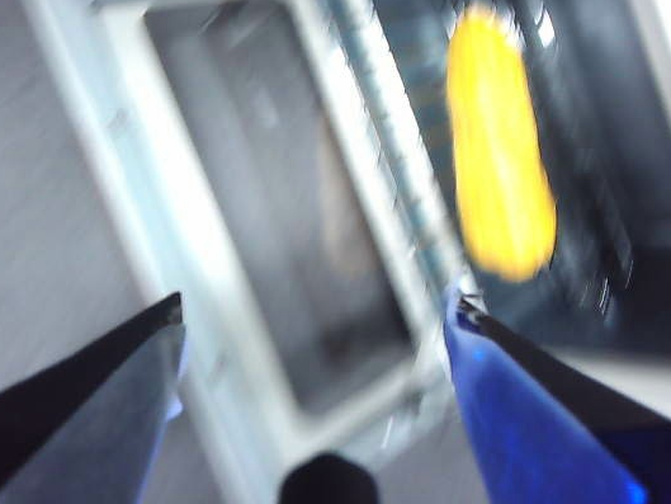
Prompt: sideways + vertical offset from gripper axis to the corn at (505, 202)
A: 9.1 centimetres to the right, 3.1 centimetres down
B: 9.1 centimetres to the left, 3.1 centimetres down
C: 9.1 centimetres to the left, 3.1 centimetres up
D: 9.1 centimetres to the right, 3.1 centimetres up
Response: A: 9.1 centimetres to the right, 3.1 centimetres down

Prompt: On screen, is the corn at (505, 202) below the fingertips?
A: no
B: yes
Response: A: no

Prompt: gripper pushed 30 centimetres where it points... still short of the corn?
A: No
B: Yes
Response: A: No

